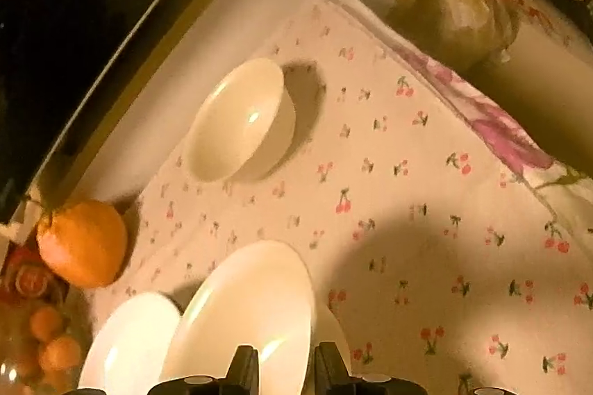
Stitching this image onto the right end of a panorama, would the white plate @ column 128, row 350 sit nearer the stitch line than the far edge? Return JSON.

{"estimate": "yes"}

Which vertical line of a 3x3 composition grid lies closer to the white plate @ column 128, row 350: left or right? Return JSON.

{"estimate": "left"}

